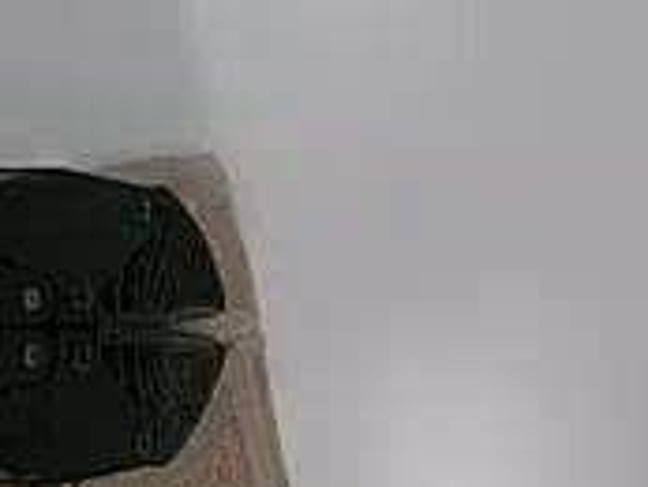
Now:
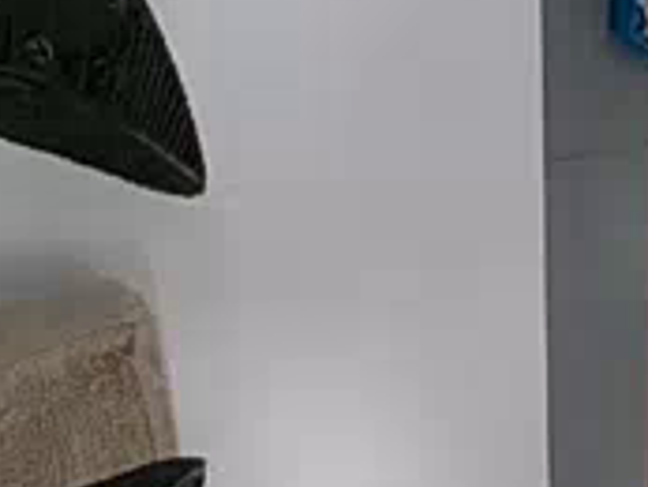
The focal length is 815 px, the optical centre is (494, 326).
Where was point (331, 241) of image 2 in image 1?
[426, 168]
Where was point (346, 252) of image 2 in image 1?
[443, 181]
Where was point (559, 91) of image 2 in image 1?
out of view
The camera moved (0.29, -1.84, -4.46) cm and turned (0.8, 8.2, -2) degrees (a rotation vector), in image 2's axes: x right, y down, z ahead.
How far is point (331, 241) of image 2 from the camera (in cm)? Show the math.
Same point in image 1: (426, 168)
Lens distortion: small
Corrected for the turn = (426, 168) rotated by (-0.8, -8.2, 2) degrees = (312, 172)
Disparity in y = 172 - 241 = -69 px
Pixels from centre = 172 - 326 = -154 px
Depth = (focal length * move down - pixels from centre * move ahead) / disparity = (815 * (-1.84) - (-154) * (-4.46)) / (-69) = (-1499.6 - 686.84) / (-69) = -2186.44 / (-69) = 31.7 cm
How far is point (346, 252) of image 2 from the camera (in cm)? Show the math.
Same point in image 1: (443, 181)
Lens distortion: small
Corrected for the turn = (443, 181) rotated by (-0.8, -8.2, 2) degrees = (329, 186)
Disparity in y = 186 - 252 = -66 px
Pixels from centre = 186 - 326 = -140 px
Depth = (focal length * move down - pixels from centre * move ahead) / disparity = (815 * (-1.84) - (-140) * (-4.46)) / (-66) = (-1499.6 - 624.4) / (-66) = -2124 / (-66) = 32.2 cm
